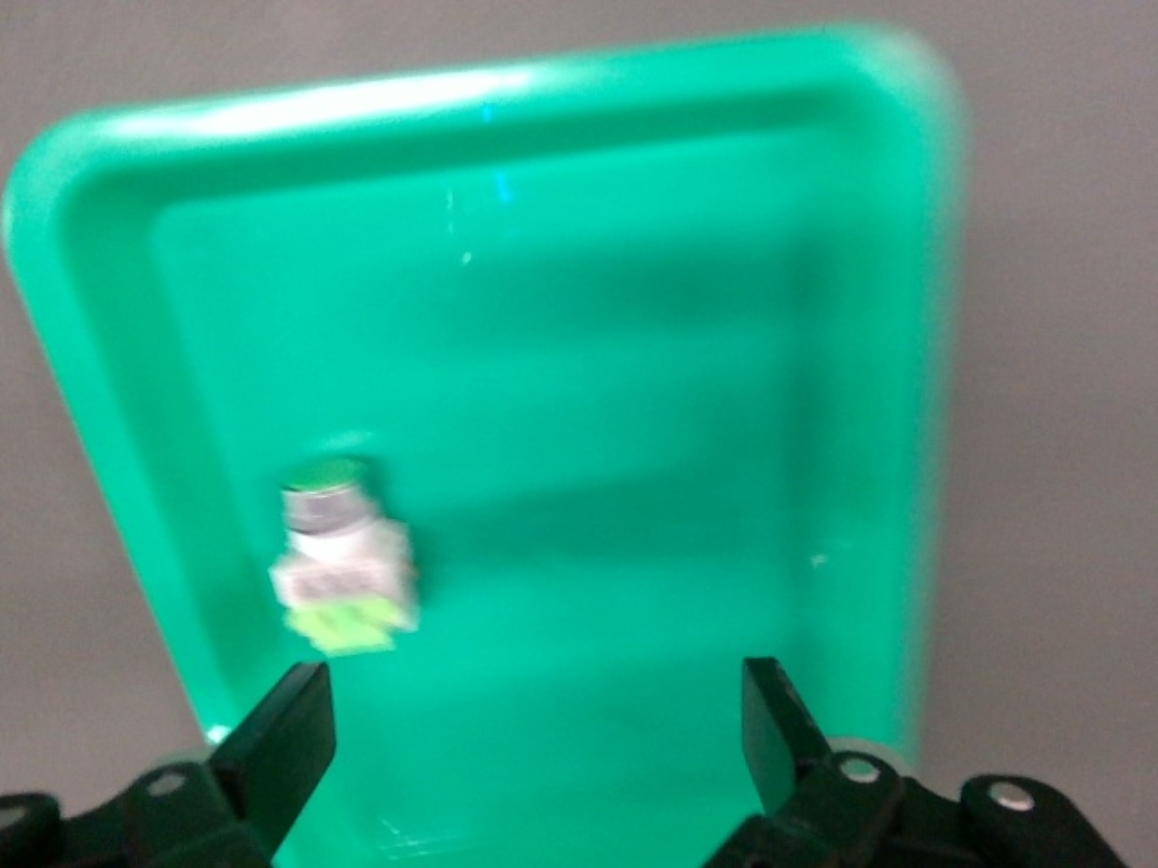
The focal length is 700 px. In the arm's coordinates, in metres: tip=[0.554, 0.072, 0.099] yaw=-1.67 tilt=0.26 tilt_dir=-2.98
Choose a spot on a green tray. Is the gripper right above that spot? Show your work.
Green tray: at (612, 302)
Going straight down, the gripper lands at: (536, 516)
Gap right in the picture: about 0.028 m
Gap up in the picture: about 0.078 m
Picture right, in the arm's axes = (cos(yaw), sin(yaw)) = (cos(-1.67), sin(-1.67)) = (-0.099, -0.995)
Picture up, in the arm's axes = (-sin(yaw), cos(yaw)) = (0.995, -0.099)
Move = gap right * picture right + gap up * picture up = 0.028 * (-0.099, -0.995) + 0.078 * (0.995, -0.099) = (0.075, -0.036) m
Target = tip + move = (0.554, 0.072) + (0.075, -0.036) = (0.629, 0.036) m
Length of the move = sqrt(0.075^2 + (-0.036)^2) = 0.083 m
Lined up (within 0.02 m)? 0.083 >= 0.02, so no
